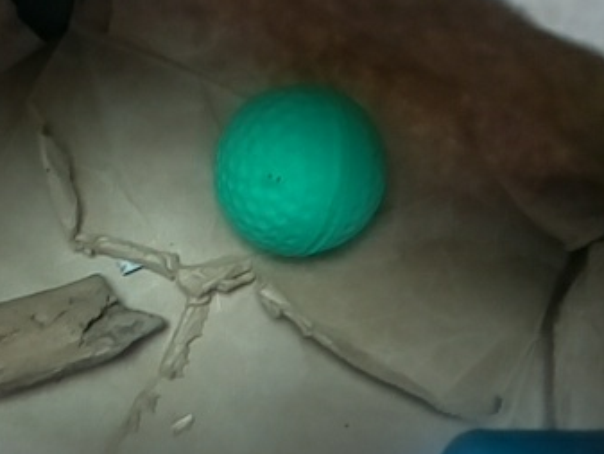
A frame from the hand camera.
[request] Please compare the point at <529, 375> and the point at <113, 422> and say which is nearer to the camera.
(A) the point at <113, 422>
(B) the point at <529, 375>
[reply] (A) the point at <113, 422>
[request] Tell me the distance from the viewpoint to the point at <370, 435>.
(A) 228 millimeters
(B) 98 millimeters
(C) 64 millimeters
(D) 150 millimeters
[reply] (D) 150 millimeters
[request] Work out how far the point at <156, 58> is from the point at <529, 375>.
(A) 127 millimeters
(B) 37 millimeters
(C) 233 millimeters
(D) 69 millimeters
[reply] (A) 127 millimeters
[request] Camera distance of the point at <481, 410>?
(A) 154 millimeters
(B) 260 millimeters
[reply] (A) 154 millimeters
